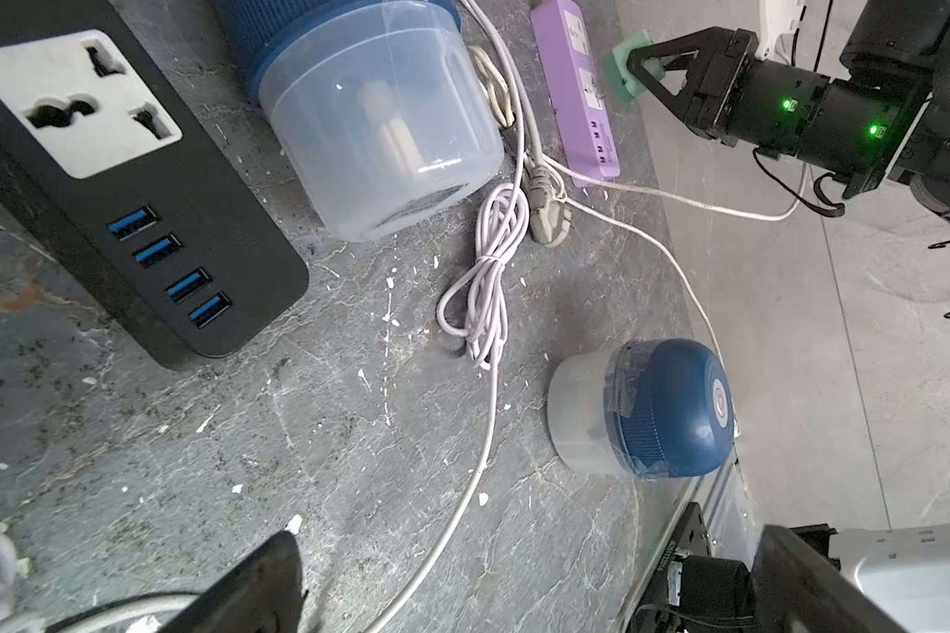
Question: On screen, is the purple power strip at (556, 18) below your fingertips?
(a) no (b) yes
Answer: a

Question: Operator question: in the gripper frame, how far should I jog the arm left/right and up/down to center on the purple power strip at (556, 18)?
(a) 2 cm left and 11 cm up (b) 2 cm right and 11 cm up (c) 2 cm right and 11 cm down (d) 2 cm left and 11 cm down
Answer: b

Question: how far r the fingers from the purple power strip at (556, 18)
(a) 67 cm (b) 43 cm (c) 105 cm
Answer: b

